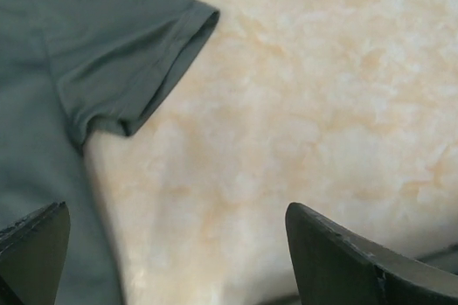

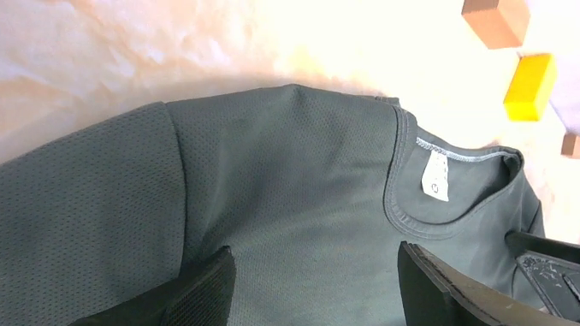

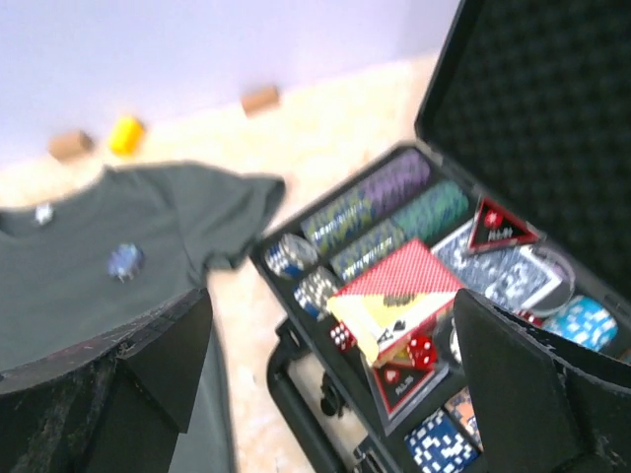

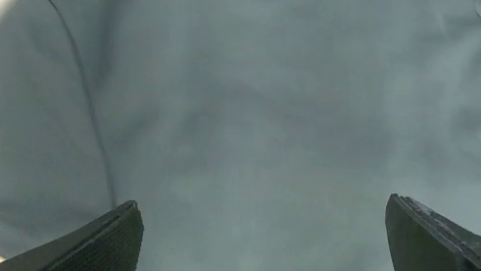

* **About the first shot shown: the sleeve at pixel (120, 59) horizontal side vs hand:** left
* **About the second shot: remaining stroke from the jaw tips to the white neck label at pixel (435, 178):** 9.3 cm
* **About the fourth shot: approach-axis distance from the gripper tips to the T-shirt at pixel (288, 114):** 16.5 cm
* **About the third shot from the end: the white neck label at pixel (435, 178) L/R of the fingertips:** right
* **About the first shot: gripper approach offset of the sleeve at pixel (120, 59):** 17.6 cm
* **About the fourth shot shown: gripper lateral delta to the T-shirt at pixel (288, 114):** 1.5 cm right
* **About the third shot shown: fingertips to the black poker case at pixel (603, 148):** 26.7 cm
